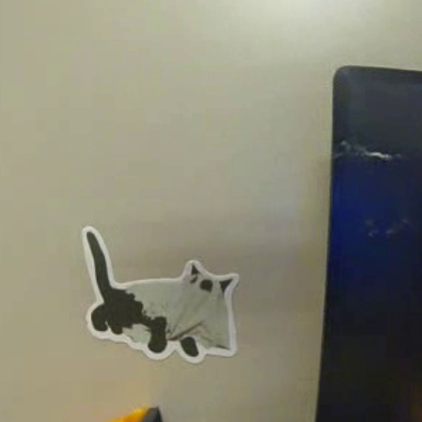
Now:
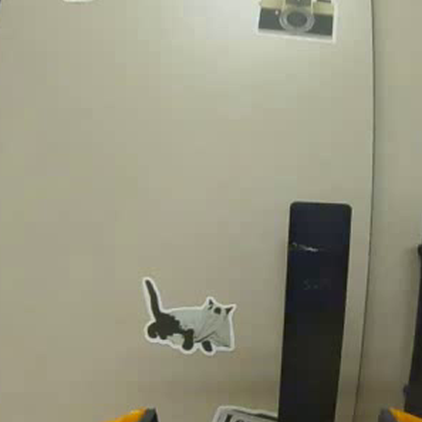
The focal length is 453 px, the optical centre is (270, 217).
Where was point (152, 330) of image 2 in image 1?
[100, 317]
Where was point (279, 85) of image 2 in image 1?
out of view
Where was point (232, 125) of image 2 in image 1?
[234, 3]
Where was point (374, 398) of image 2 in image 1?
out of view
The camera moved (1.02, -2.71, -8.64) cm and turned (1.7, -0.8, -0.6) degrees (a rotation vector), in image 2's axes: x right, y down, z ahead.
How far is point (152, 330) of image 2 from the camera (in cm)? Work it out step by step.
In image 1: (100, 317)
Lens distortion: too large to triangulate
Depth ≈ 22.4 cm
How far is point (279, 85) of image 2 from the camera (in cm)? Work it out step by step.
In image 1: out of view, so can't triangulate
Depth ≈ 23.6 cm
